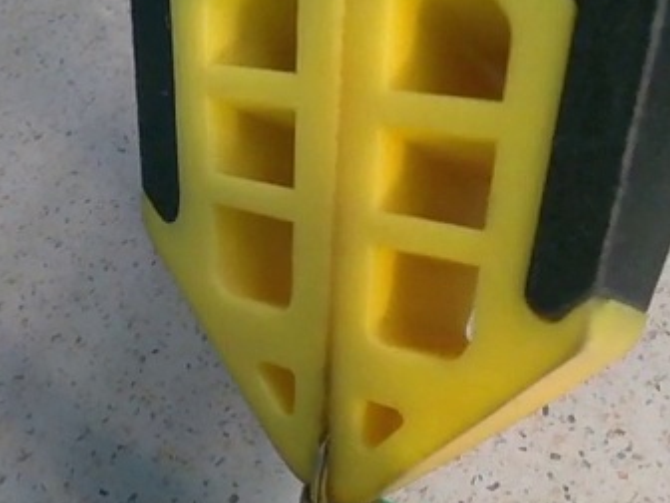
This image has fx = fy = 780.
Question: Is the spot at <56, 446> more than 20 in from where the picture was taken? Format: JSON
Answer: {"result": false}

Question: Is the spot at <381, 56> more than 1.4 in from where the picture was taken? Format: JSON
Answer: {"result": true}

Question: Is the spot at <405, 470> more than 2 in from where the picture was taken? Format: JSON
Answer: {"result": true}

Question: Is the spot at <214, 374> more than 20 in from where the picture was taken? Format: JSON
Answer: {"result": false}

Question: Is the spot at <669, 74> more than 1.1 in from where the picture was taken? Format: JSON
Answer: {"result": true}

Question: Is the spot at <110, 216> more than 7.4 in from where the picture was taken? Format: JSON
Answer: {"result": true}

